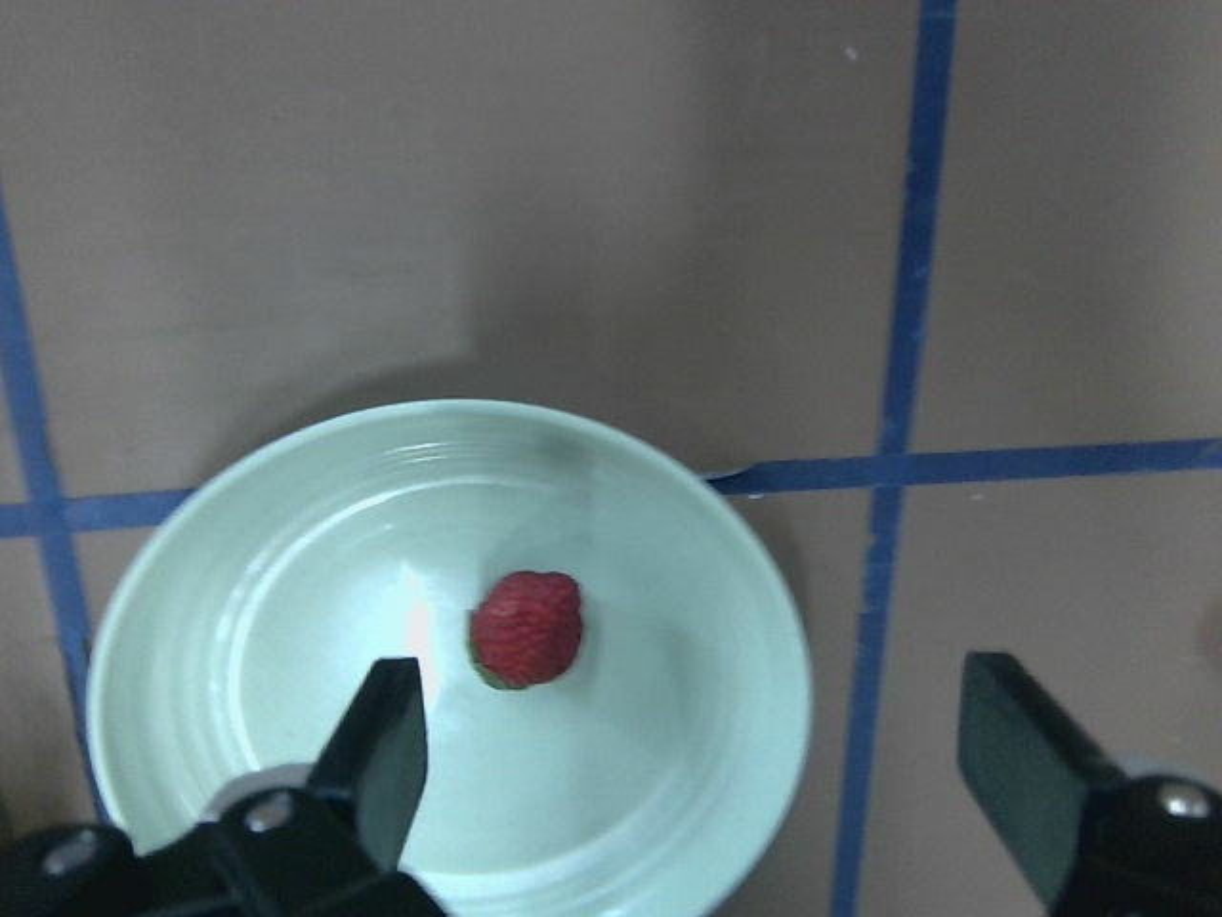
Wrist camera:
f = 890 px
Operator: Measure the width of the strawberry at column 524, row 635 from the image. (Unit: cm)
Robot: 3.0 cm
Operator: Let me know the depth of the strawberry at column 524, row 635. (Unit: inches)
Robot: 9.3 in
